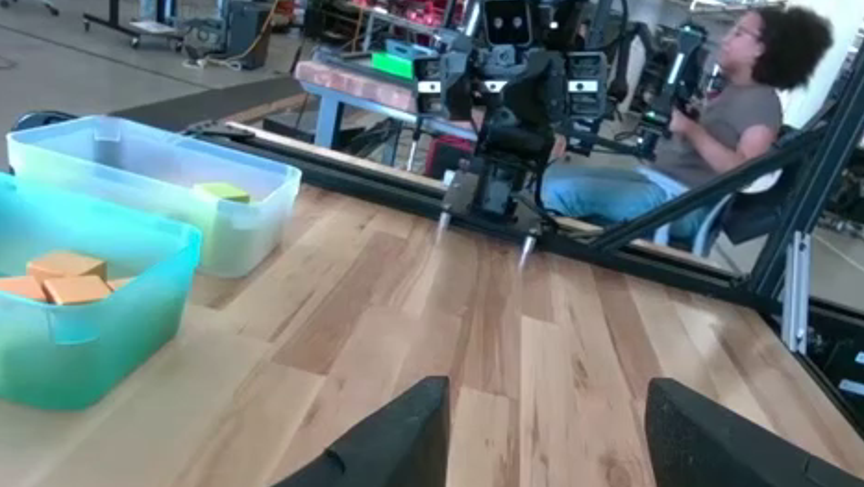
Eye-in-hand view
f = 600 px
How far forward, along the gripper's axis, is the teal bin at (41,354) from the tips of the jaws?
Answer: 0.159 m
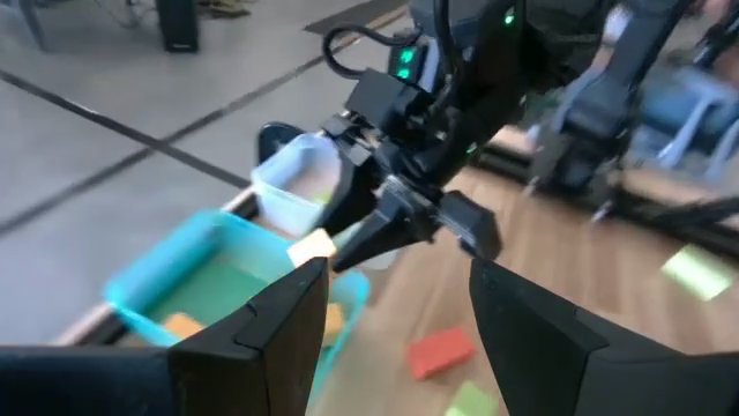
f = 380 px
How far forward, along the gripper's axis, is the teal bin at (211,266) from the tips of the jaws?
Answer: 0.259 m
